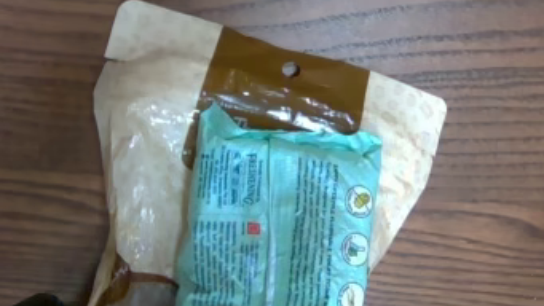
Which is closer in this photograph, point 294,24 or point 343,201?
point 343,201

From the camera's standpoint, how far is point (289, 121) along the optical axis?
0.22m

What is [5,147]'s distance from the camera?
0.760 feet

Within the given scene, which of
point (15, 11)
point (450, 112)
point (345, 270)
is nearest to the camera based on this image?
point (345, 270)

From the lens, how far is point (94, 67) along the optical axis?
229mm

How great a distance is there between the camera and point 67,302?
9.61 inches

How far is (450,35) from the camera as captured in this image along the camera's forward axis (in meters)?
0.24

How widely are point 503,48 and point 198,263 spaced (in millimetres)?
173

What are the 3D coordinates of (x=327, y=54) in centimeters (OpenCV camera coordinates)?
(2.6, -4.5, 23.5)

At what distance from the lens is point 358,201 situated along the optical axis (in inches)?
8.13

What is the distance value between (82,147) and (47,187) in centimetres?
2.3

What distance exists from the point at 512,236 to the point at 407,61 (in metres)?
0.11

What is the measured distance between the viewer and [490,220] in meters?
0.26

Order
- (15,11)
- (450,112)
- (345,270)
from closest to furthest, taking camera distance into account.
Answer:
1. (345,270)
2. (15,11)
3. (450,112)

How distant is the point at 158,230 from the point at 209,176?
0.03 metres

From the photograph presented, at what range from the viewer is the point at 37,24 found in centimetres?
22.4

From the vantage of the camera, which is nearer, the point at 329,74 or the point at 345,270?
the point at 345,270

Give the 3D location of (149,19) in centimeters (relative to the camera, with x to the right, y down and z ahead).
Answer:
(-5.2, -5.7, 22.5)

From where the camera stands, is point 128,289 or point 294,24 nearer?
point 128,289

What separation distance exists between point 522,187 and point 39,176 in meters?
0.23

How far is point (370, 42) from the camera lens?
236 mm

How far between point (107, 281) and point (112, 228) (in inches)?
0.86

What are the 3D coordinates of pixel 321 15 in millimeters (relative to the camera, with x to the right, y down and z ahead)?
(23, -62, 232)
